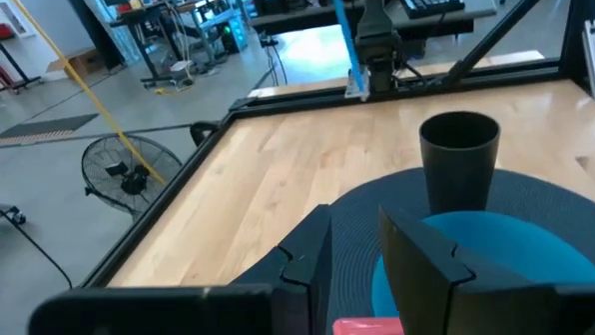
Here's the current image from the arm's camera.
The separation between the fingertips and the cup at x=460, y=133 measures 284mm.
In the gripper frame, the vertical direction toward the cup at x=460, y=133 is down.
